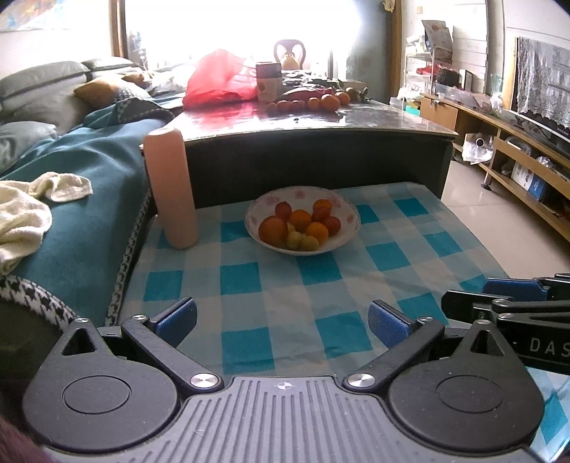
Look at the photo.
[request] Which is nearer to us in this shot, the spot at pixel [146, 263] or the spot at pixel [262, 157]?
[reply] The spot at pixel [146, 263] is closer.
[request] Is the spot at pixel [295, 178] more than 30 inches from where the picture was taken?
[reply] no
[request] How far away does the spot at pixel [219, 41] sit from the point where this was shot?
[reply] The spot at pixel [219, 41] sits about 105.9 inches away.
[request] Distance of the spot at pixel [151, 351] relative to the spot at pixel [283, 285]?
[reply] ~11.1 inches
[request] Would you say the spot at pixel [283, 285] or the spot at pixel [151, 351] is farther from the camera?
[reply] The spot at pixel [283, 285] is further.
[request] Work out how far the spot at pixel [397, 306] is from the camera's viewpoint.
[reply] 12.2 inches.
